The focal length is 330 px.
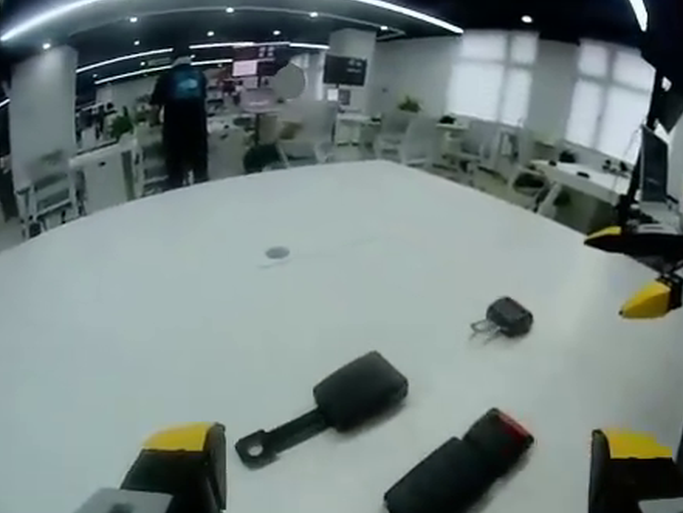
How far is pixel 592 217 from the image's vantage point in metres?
2.273

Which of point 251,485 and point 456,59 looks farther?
point 456,59

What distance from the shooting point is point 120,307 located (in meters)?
0.379

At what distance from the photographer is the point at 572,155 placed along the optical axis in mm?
3337

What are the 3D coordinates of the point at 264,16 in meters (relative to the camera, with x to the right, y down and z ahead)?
(-1.506, -4.006, 4.379)

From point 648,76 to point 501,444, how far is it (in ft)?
16.399

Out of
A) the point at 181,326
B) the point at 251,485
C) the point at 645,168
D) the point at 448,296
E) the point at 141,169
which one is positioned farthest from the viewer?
the point at 141,169

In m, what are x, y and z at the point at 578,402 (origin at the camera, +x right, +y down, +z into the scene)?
(0.241, 0.152, 0.253)

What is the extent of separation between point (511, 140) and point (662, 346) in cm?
393.9

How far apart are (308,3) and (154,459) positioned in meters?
5.692

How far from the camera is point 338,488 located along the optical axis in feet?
0.660

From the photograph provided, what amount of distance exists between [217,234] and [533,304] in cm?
55.2

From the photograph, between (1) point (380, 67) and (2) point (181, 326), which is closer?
(2) point (181, 326)

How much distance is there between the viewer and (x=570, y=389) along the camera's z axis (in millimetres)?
270

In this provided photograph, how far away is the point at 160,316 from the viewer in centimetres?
36.9

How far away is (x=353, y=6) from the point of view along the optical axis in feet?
13.983

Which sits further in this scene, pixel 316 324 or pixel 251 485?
pixel 316 324

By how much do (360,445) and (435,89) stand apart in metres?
5.769

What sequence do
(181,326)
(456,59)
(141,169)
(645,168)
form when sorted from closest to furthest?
(181,326), (645,168), (141,169), (456,59)

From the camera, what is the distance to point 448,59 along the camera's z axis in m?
4.628

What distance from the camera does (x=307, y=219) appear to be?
668 millimetres

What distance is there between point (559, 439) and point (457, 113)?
539.2 cm

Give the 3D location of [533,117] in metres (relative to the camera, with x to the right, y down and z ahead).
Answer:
(2.630, -2.064, 3.817)
